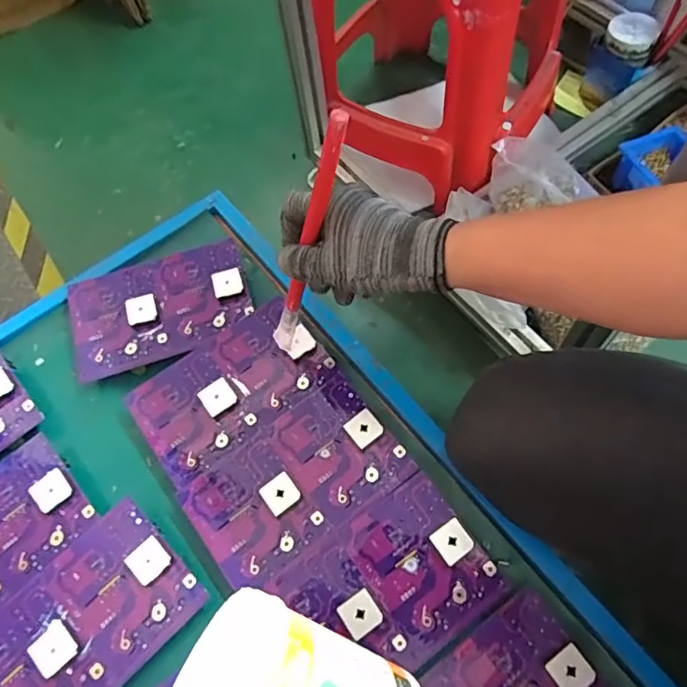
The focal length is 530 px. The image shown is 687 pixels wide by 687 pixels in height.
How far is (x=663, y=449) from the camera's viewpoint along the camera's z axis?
1.248 ft

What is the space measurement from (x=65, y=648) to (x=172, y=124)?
0.978 m

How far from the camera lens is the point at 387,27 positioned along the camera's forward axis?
3.470 feet

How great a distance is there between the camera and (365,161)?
0.906m

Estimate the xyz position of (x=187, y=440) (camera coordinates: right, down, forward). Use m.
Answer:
(-0.157, 0.098, 0.538)

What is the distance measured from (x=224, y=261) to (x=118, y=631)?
38.7cm

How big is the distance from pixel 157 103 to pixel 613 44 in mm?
883

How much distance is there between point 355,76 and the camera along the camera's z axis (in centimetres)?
115.7

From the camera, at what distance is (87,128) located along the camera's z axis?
3.678 ft

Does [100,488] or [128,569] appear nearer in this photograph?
[128,569]

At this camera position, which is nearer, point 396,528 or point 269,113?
point 396,528

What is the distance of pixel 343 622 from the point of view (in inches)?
17.29

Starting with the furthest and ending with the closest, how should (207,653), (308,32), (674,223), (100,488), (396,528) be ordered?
(308,32), (100,488), (396,528), (674,223), (207,653)

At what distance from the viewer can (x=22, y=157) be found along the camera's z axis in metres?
1.101

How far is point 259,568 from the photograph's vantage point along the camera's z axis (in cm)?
47.7

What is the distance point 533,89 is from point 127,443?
799 mm

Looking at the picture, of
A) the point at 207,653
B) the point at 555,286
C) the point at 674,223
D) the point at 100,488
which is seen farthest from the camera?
the point at 100,488

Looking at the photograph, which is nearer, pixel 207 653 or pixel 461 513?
pixel 207 653

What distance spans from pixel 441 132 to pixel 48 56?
1001 mm

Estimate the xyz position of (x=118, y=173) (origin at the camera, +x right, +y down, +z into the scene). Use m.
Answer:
(-0.443, -0.334, 1.064)

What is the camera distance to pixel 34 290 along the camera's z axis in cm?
95.2

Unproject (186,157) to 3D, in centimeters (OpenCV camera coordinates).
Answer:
(-32.1, -38.2, 110.8)

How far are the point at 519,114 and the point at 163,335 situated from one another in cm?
65.5
